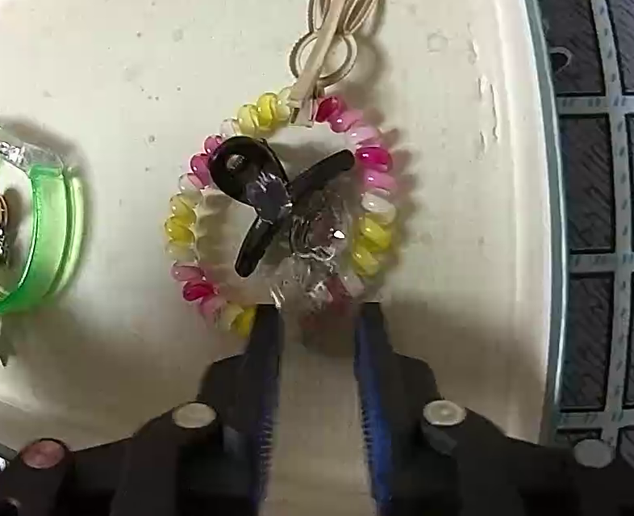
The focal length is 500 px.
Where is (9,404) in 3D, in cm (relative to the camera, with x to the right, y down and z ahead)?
(-13.0, 6.7, 17.6)

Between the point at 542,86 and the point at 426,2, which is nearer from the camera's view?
the point at 542,86

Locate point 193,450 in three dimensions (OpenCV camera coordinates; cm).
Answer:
(-2.0, 3.2, 7.6)

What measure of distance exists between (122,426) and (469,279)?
0.407 ft

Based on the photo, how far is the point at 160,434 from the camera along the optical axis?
7.6cm

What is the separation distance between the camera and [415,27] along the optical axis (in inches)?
5.07

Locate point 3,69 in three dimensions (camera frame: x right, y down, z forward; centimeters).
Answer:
(-14.6, -8.3, 18.5)

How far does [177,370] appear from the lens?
0.492 ft

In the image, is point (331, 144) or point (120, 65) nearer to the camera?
point (331, 144)

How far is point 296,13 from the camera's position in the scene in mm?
140

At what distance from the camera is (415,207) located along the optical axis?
0.129 meters

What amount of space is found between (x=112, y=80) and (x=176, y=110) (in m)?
0.034

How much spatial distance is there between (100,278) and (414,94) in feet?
0.389

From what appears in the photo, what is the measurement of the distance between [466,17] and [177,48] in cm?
9.5

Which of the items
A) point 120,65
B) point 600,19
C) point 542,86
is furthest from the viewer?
point 120,65

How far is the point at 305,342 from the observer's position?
13.7cm

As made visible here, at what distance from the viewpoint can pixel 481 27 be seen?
0.123 meters

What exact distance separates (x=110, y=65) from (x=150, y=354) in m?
0.104

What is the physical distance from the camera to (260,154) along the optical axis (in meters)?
0.123

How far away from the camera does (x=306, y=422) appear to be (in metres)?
0.137

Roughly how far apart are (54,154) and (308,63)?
0.105 metres

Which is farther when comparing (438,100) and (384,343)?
(438,100)

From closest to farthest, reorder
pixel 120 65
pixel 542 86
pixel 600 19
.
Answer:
pixel 542 86
pixel 600 19
pixel 120 65
